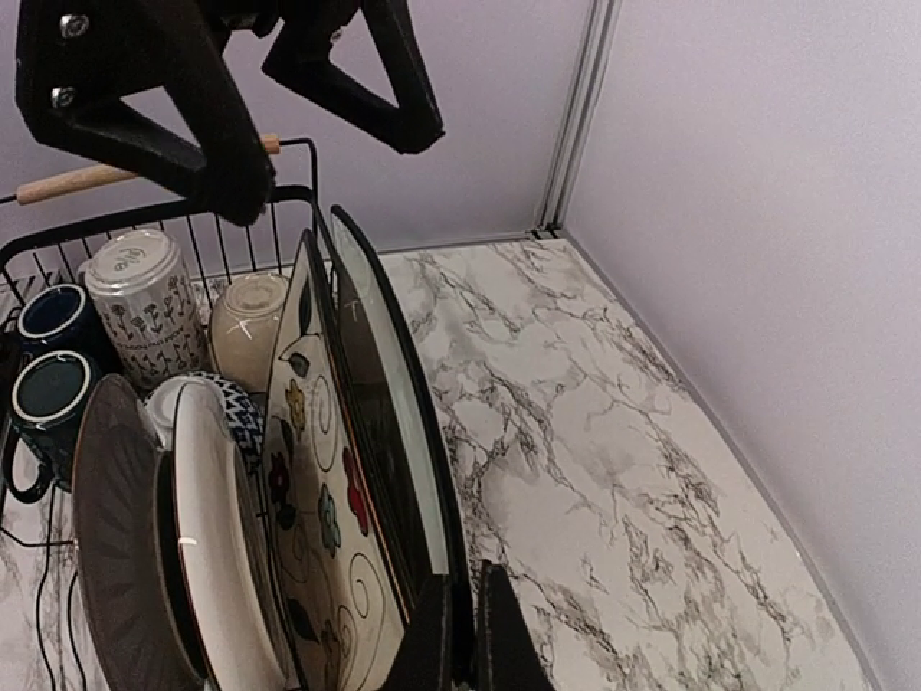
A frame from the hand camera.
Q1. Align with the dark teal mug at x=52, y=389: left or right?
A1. My answer: left.

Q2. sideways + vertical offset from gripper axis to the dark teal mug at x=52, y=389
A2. The gripper should go 286 mm to the left and 64 mm down.

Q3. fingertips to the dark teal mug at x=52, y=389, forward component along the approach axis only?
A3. Looks like 176 mm.

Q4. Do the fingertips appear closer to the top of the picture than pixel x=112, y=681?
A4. Yes.

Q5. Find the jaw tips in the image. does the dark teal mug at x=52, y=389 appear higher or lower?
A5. The dark teal mug at x=52, y=389 is higher in the image.

